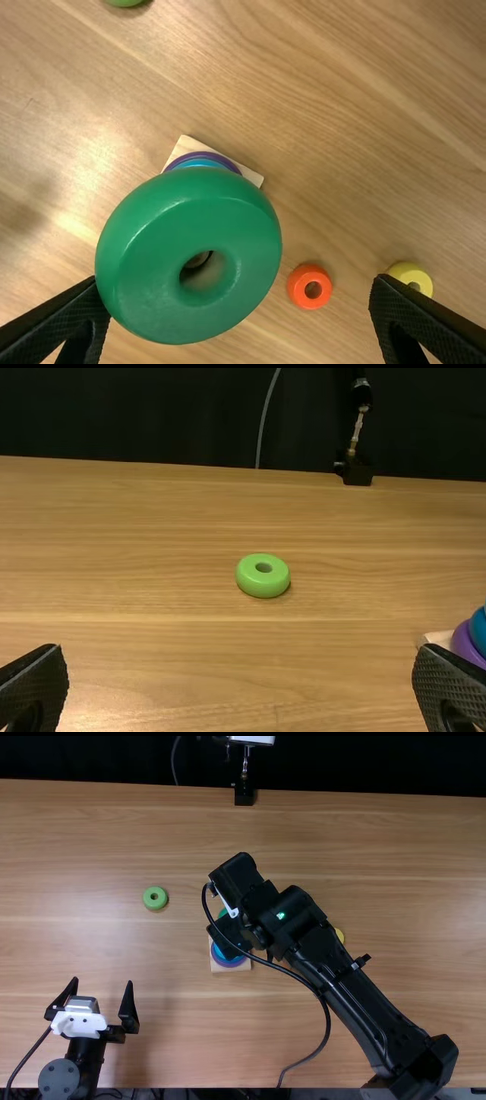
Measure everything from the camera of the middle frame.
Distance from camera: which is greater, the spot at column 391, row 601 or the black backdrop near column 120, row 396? The black backdrop near column 120, row 396.
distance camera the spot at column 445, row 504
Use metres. 0.571 metres.
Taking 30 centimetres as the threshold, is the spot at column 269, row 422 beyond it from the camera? Yes.
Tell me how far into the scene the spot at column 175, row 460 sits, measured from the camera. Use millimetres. 665 millimetres.
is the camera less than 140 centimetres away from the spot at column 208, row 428 Yes.
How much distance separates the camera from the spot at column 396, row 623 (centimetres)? 33.5 centimetres.
